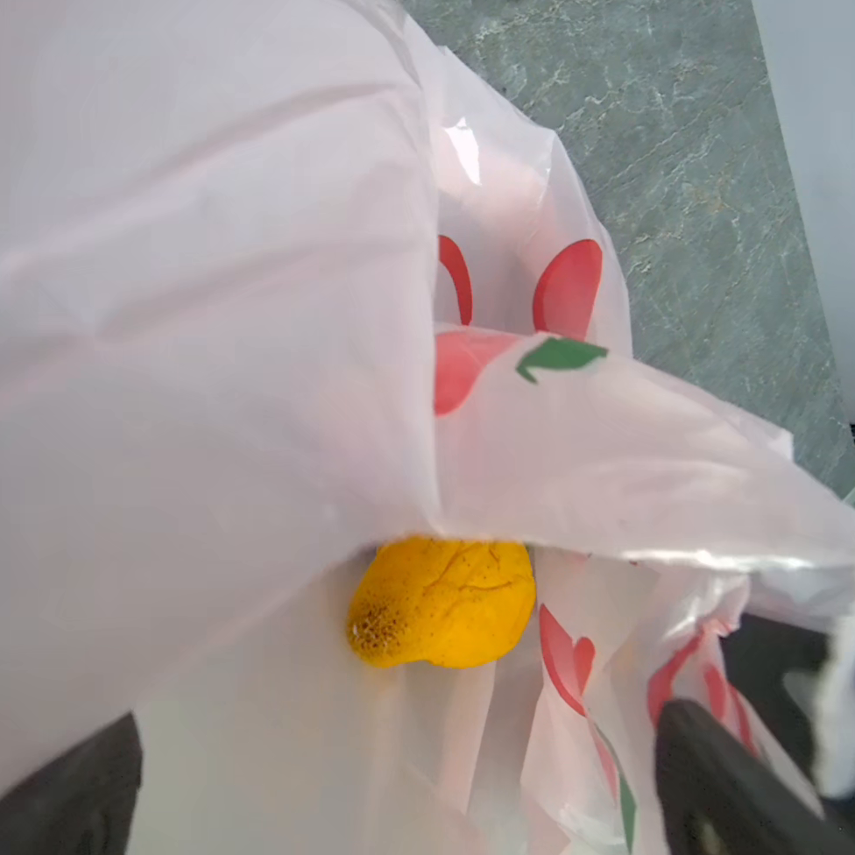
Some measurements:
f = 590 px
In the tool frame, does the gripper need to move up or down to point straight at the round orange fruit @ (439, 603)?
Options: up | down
down
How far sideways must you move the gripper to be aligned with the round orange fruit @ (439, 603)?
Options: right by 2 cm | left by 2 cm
right by 2 cm
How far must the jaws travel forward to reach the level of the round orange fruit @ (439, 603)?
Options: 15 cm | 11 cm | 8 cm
11 cm
